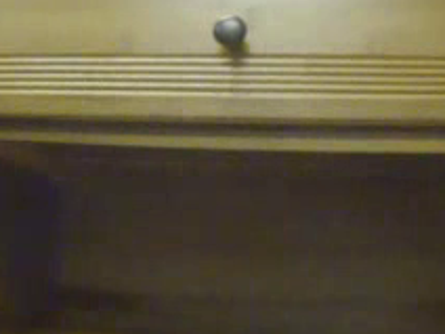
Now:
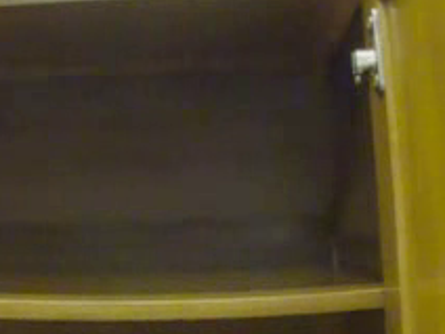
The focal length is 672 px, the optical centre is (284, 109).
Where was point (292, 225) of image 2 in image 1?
[439, 309]
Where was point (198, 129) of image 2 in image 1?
[361, 222]
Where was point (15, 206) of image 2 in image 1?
[189, 281]
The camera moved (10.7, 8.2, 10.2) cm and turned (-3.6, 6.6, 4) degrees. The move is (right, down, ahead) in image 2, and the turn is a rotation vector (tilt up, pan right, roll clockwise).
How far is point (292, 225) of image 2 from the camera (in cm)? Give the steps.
Same point in image 1: (439, 309)
Lens distortion: too large to triangulate
Depth ≈ 76.3 cm
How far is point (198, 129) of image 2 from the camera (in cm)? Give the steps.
Same point in image 1: (361, 222)
Lens distortion: too large to triangulate
Depth ≈ 76.1 cm
